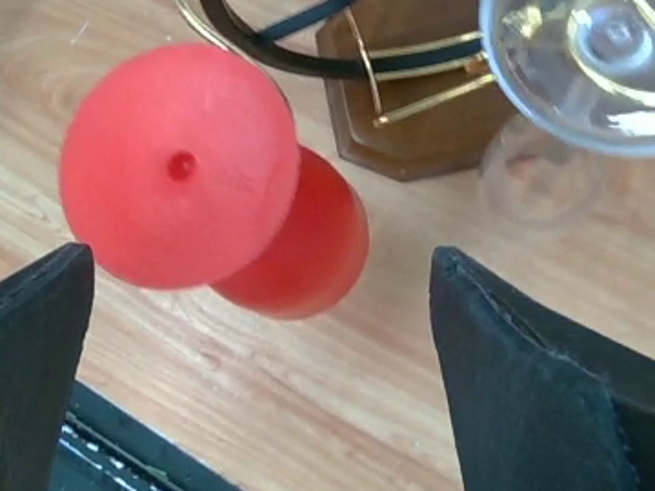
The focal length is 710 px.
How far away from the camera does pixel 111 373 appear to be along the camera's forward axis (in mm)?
474

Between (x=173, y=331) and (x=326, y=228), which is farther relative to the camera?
(x=173, y=331)

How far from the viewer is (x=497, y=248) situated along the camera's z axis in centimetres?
44.9

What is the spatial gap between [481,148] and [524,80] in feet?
0.892

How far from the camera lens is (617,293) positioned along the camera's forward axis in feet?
1.434

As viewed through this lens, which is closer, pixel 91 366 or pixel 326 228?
pixel 326 228

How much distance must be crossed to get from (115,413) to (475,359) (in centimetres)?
40.1

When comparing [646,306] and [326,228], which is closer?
[326,228]

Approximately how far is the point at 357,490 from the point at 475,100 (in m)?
0.249

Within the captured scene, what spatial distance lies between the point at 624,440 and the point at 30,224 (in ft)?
1.612

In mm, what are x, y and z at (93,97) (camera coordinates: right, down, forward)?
(-73, -46, 214)

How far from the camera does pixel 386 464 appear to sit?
443 millimetres

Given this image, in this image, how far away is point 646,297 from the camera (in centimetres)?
43.4

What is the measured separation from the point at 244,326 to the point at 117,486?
0.429ft

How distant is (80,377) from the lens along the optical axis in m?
0.477

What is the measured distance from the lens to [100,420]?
18.61 inches

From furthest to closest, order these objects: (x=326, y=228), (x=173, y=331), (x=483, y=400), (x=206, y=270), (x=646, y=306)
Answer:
(x=173, y=331), (x=646, y=306), (x=326, y=228), (x=206, y=270), (x=483, y=400)

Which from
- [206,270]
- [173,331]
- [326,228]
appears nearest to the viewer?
[206,270]

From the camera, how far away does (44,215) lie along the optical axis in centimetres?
49.6

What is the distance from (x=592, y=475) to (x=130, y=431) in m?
0.434

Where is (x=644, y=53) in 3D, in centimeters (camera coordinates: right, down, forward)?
(8.1, -4.9, 18.1)

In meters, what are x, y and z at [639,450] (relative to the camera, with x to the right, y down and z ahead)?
(0.028, 0.018, 0.067)

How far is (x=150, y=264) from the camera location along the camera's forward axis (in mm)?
205
